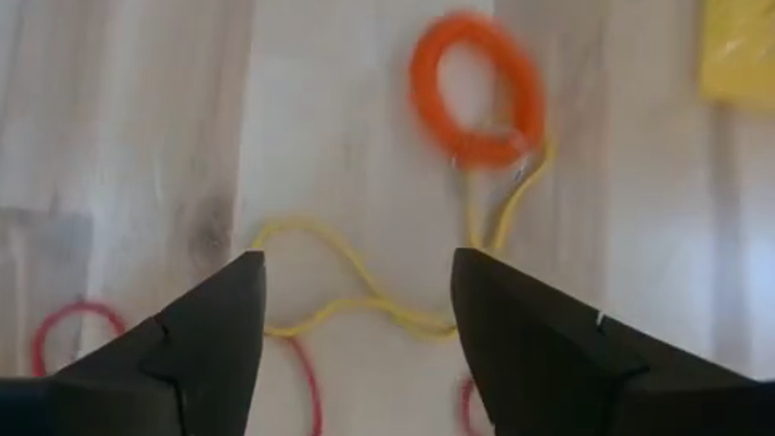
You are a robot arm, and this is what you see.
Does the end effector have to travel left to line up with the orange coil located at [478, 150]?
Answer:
no
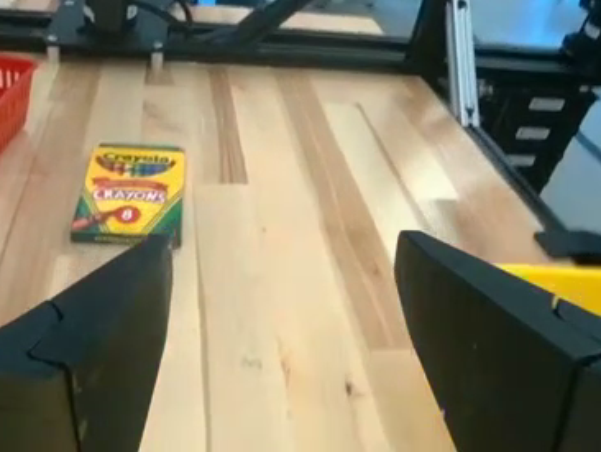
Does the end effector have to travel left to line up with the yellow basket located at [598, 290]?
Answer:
no
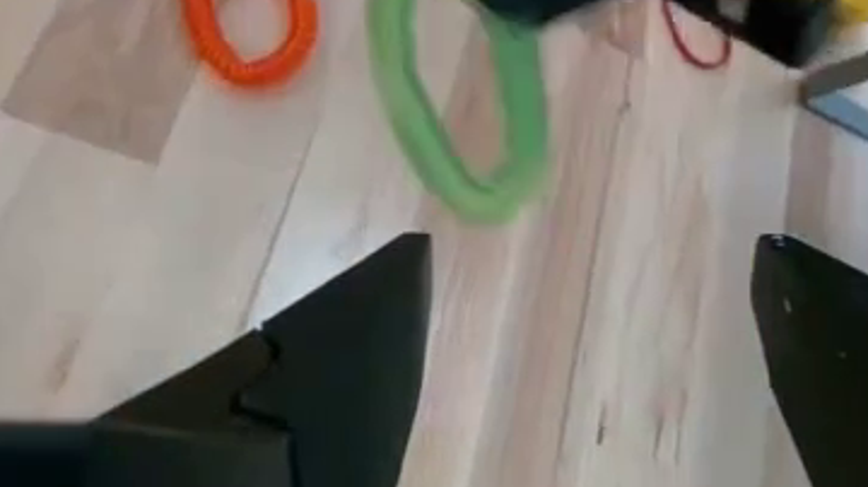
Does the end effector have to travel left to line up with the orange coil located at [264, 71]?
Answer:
yes
